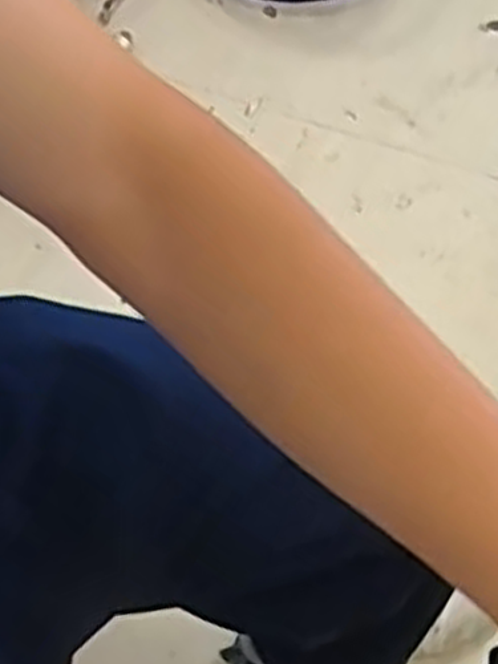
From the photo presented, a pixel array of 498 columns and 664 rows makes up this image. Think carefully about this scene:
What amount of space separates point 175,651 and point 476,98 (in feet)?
2.847

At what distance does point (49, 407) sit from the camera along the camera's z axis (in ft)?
1.583

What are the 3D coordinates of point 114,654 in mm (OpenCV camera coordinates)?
(-132, 320, 995)

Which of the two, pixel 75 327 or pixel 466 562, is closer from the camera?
pixel 466 562

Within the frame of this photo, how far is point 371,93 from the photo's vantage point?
1.405 meters

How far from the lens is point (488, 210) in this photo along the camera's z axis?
1287 millimetres

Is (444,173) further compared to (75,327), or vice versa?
(444,173)

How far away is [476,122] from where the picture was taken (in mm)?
1394

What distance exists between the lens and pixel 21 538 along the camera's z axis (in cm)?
47.8

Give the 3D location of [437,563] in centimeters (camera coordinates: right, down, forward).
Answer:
(6.5, 8.0, 33.7)

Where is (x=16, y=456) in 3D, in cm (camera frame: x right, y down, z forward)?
(-10.7, 5.8, 46.9)

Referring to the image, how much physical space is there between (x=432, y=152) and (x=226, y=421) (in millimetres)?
956

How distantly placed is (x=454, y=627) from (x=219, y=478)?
0.515 metres

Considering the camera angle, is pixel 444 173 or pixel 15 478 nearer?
pixel 15 478

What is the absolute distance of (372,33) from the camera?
1501 millimetres

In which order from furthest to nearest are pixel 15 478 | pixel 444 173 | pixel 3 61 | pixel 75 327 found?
pixel 444 173 > pixel 75 327 > pixel 15 478 > pixel 3 61

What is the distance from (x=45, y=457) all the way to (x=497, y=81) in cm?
113.6

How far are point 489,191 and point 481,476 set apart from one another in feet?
3.361

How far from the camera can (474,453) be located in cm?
31.7

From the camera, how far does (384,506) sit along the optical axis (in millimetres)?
345

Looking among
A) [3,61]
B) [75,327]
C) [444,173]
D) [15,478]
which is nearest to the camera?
[3,61]

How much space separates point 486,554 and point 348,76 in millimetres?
1203

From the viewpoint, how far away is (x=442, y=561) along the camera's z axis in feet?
1.100
